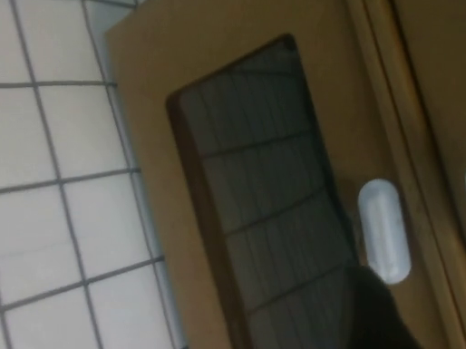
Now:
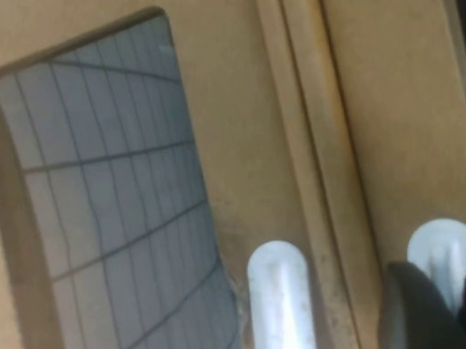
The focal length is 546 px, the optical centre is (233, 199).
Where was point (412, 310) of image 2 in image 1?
on the gripper
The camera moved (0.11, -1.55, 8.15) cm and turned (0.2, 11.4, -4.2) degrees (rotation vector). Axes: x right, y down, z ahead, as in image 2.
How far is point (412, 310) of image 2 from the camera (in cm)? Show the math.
Match in image 1: it moves with the camera, so can't triangulate
Estimated depth ≈ 9.3 cm
